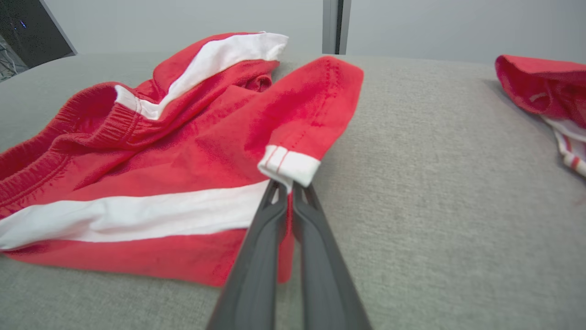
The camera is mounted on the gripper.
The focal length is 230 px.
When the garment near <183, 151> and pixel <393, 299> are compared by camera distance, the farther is the garment near <183, 151>.
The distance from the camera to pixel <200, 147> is 15 centimeters.
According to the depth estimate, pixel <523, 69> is 19 centimeters from the camera.
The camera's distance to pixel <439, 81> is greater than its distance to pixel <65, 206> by 11 centimeters.
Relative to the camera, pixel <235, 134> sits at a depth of 14 centimeters.
